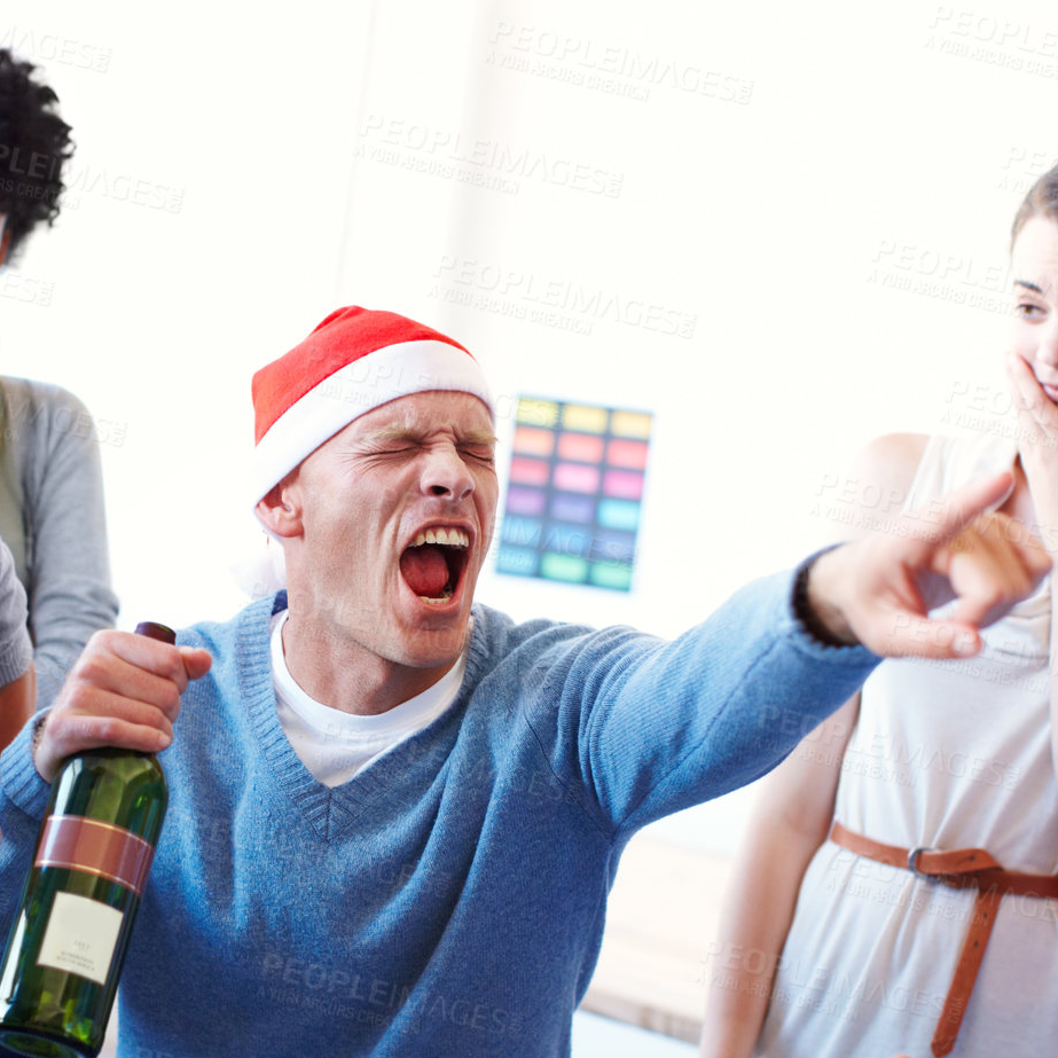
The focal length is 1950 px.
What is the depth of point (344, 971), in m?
1.432
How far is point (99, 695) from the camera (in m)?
1.314
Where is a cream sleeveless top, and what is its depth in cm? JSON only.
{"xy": [989, 804], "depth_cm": 162.9}
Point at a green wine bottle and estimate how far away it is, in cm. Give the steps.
Position in the image: (83, 901)
Endpoints: (34, 1057), (157, 624)
Span in the image = sqrt((157 - 34)^2 + (1057 - 624)^2) = 450 px
Actual span ≈ 28.4 cm
Depth = focal length * actual span / span in the image = 1950 * 28.4 / 450 = 123.1 cm
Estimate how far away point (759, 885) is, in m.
1.700
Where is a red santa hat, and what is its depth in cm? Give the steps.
Position in the image: (349, 383)
Endpoints: (257, 429), (452, 337)
Span in the image = sqrt((452 - 257)^2 + (429 - 337)^2) = 216 px
Actual span ≈ 17.4 cm
Depth = focal length * actual span / span in the image = 1950 * 17.4 / 216 = 157.1 cm
